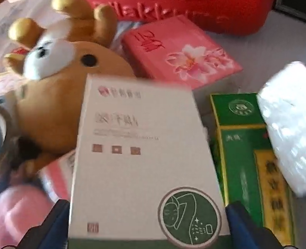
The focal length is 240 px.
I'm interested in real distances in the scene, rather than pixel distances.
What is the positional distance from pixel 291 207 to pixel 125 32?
24.0 cm

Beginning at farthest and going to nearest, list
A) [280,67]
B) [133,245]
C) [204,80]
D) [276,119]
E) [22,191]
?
[280,67]
[204,80]
[22,191]
[276,119]
[133,245]

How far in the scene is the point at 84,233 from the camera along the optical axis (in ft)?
0.28

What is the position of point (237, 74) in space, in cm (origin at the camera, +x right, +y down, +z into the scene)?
(8.1, -4.9, 21.7)

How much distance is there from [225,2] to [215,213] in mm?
241

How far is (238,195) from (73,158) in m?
0.13

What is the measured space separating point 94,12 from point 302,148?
0.708 ft

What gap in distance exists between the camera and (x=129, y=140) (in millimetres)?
119

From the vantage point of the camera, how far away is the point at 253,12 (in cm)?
24.8

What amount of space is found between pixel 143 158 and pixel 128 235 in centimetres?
3.9

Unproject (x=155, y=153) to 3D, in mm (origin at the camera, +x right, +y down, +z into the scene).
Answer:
(1, 15, 117)

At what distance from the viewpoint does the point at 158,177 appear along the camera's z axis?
109mm

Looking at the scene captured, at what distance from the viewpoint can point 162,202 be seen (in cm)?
10.1

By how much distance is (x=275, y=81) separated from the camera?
150 millimetres

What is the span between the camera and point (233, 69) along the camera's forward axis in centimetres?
21.6

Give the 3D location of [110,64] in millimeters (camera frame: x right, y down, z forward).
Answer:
(-37, -52, 201)

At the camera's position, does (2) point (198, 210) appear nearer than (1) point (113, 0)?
Yes

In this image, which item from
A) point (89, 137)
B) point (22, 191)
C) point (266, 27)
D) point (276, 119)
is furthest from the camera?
point (266, 27)

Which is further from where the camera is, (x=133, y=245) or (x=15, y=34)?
(x=15, y=34)

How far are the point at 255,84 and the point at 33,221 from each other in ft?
0.87

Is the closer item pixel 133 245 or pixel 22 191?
pixel 133 245

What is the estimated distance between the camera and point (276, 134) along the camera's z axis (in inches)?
5.43

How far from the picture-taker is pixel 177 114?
0.456 ft
